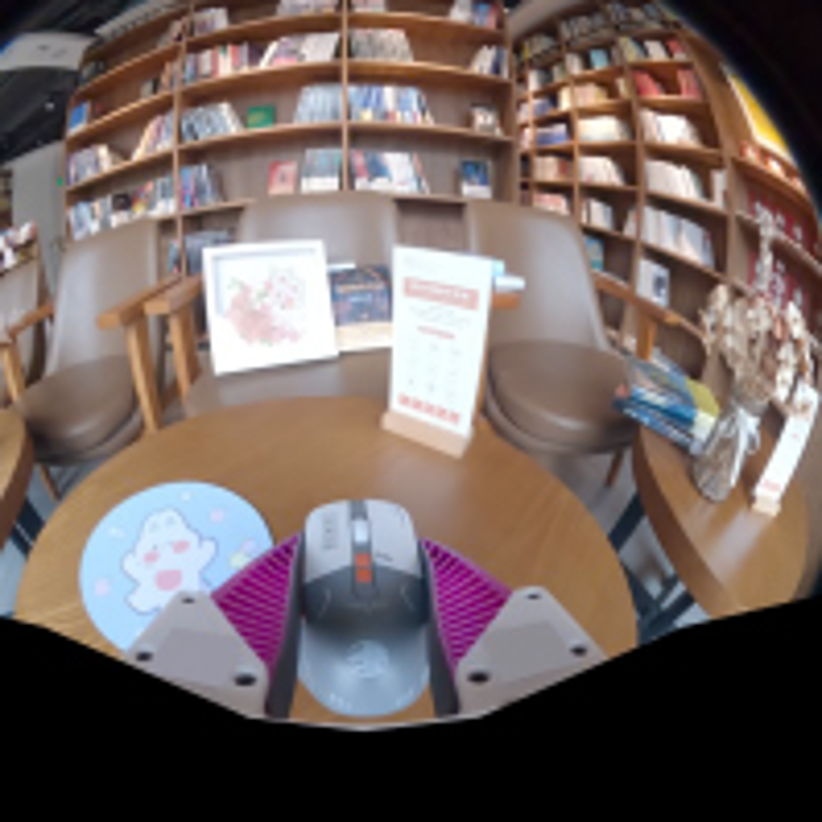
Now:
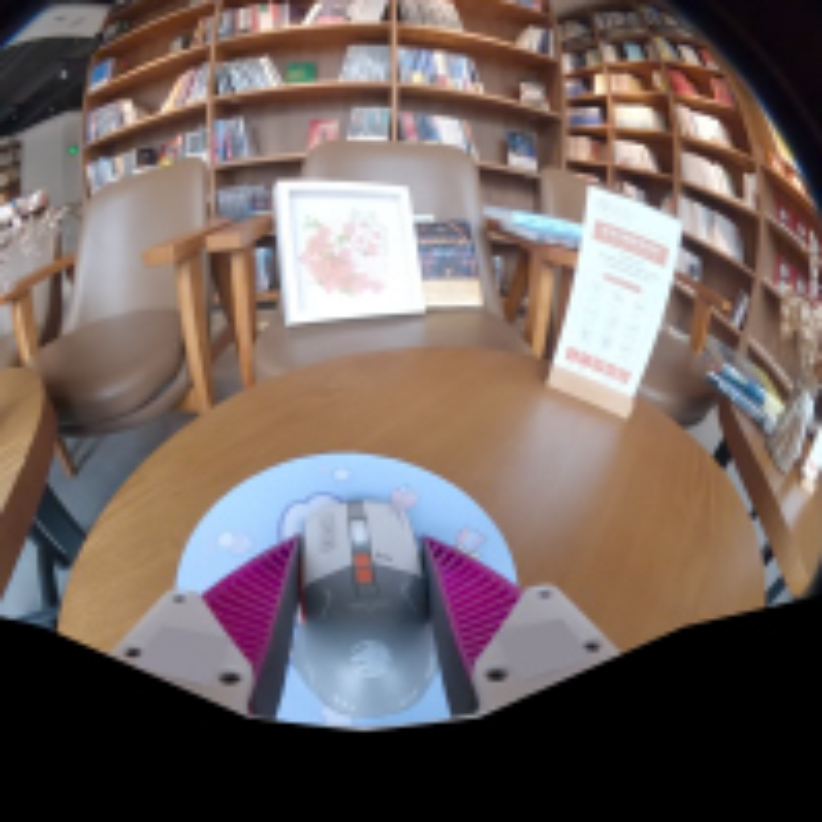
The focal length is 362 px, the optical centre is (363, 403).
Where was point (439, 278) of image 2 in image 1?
[355, 323]
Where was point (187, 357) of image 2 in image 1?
[139, 400]
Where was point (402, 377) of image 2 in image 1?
[258, 425]
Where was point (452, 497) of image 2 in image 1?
[251, 517]
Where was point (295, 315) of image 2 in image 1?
[221, 366]
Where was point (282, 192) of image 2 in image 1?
[207, 258]
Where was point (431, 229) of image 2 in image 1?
[349, 276]
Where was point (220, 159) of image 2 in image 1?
[187, 205]
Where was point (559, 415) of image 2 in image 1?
[380, 455]
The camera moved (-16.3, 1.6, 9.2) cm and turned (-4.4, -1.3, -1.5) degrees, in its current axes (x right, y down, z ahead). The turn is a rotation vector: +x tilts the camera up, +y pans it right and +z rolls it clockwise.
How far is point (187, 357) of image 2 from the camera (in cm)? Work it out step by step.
In image 1: (139, 400)
Lens distortion: too large to triangulate
Depth by eye ≈ 68.4 cm
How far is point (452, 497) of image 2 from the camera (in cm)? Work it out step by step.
In image 1: (251, 517)
Lens distortion: too large to triangulate
Depth by eye ≈ 23.9 cm
